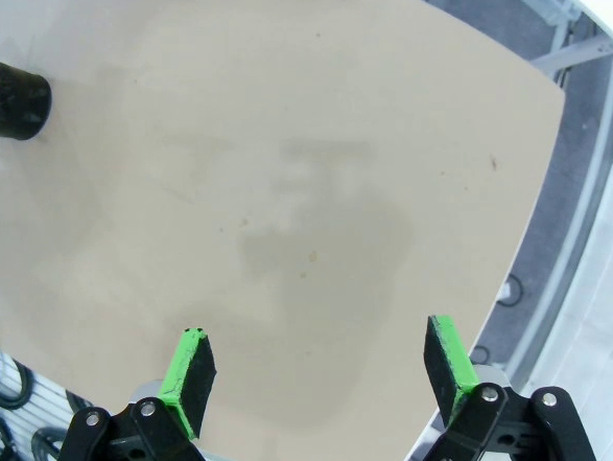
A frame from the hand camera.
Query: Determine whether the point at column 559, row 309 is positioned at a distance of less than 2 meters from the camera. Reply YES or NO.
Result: YES.
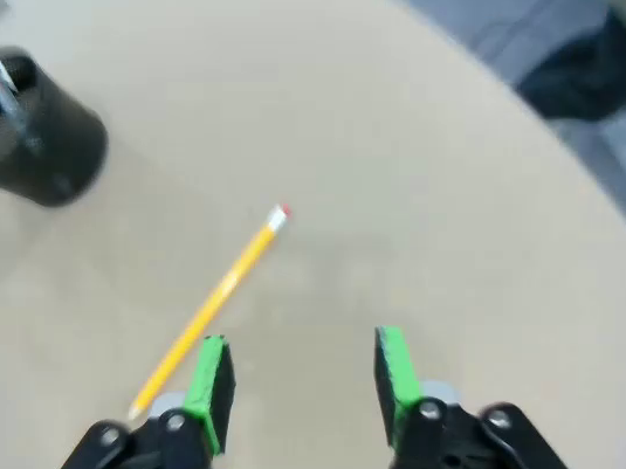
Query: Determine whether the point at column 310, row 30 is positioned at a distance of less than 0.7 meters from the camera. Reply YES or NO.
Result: YES.
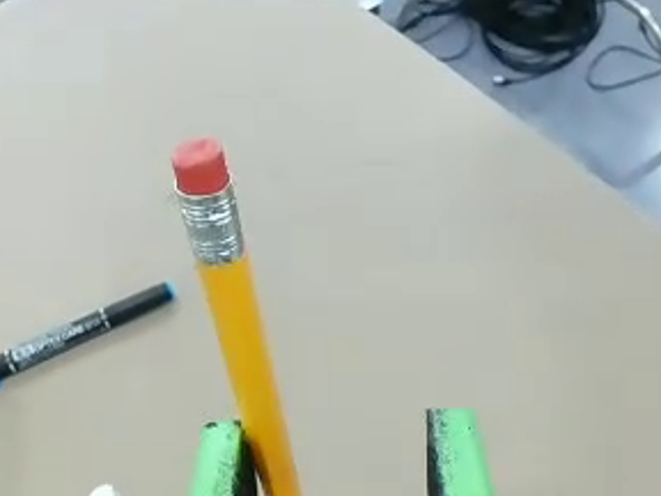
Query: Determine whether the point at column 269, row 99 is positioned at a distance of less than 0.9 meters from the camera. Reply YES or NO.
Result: YES.
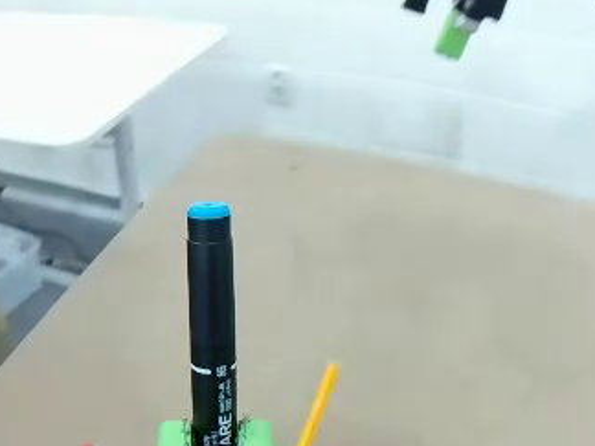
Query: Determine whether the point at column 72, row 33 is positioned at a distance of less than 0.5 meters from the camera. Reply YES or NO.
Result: NO.
